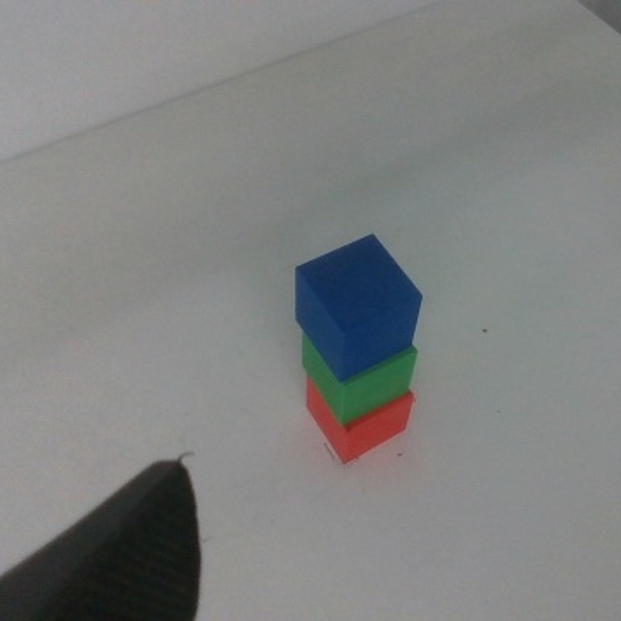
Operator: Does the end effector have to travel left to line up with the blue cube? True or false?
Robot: true
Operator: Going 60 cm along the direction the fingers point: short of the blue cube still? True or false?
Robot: false
